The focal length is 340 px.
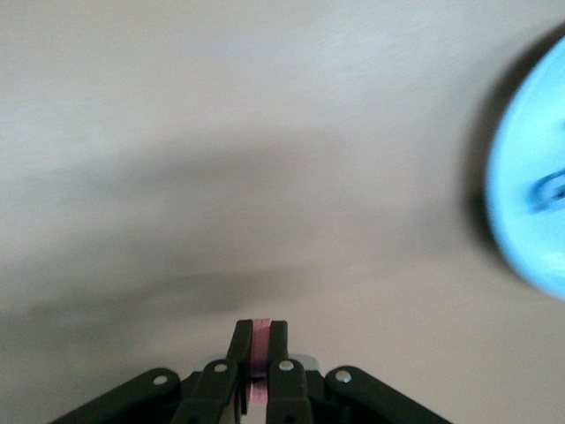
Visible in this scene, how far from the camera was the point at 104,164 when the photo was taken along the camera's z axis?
23.5 centimetres

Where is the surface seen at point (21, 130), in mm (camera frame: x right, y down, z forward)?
(-178, -56, 229)

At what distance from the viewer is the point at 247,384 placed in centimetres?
13.0

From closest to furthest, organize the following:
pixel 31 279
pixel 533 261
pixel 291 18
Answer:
pixel 291 18
pixel 533 261
pixel 31 279

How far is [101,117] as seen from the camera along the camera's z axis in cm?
22.6

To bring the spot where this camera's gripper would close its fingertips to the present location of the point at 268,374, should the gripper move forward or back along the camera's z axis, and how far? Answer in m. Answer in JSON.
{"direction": "back", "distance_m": 0.049}

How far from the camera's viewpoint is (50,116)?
0.226 m

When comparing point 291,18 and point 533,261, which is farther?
point 533,261

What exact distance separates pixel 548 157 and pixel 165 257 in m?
0.276

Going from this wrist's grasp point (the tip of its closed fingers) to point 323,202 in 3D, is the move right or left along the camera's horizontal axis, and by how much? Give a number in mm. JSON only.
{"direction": "right", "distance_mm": 38}

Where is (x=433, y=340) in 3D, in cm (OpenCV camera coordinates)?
(12.1, 10.3, 27.4)

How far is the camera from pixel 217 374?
0.113 meters

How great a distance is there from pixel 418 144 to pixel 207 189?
0.485ft

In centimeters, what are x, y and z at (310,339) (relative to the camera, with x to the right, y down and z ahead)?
(2.1, 10.2, 27.4)

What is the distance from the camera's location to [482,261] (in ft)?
0.830

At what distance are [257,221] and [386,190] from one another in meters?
0.093

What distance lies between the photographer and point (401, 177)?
23.6cm

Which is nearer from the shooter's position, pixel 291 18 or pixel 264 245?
pixel 291 18

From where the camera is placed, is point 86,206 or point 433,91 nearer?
point 433,91

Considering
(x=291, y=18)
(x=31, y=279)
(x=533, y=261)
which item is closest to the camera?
(x=291, y=18)

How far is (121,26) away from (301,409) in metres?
0.232

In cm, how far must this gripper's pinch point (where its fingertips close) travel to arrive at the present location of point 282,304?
10.2

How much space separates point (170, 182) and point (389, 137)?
0.501 ft

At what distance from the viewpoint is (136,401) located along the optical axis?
98mm

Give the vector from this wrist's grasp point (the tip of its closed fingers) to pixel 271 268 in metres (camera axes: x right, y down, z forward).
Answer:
(0.001, -0.019, 0.092)

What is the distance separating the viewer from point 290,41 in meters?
0.212

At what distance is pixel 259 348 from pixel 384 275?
145 mm
